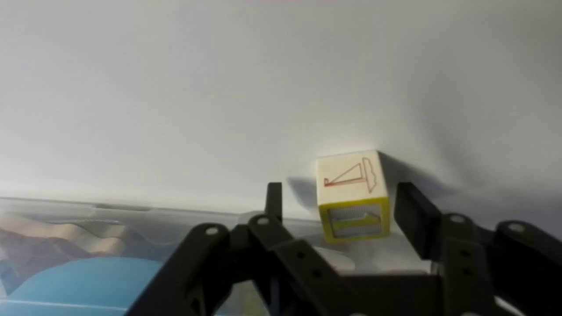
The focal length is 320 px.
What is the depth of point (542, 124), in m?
0.14
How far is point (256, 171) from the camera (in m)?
0.17
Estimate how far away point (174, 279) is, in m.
0.09
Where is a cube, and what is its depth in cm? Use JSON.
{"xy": [354, 198], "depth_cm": 14.1}
